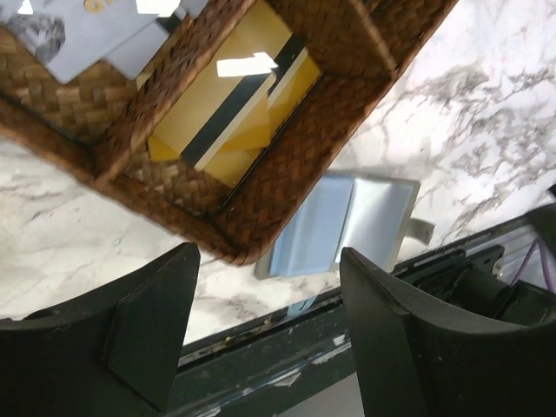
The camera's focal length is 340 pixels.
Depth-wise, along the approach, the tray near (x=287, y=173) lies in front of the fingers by eighty-five millimetres.
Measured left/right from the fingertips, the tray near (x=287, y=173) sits eleven millimetres right.
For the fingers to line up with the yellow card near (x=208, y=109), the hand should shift forty-two millimetres left.
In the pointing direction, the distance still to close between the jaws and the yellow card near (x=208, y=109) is one hundred eighteen millimetres.
